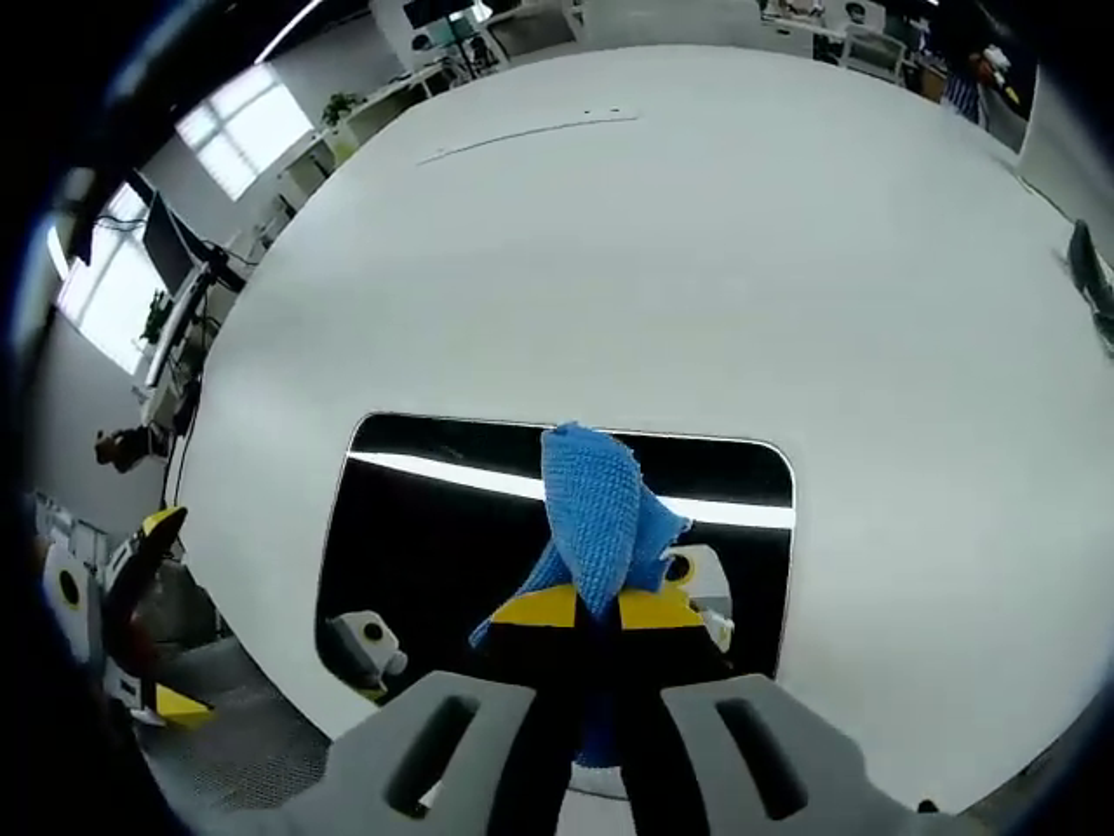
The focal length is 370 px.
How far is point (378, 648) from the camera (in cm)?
13.9
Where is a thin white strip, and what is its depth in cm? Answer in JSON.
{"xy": [740, 514], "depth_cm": 12.7}
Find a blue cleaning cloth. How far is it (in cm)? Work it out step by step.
Pixel: (613, 530)
Opposite edges: (582, 600), (624, 445)
Apparent span = sqrt((624 - 582)**2 + (600 - 445)**2) = 161 px
Real span ~ 4.3 cm
Depth = focal length * real span / apparent span = 370 * 4.3 / 161 = 9.9 cm
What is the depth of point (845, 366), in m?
0.14
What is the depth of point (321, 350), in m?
0.25
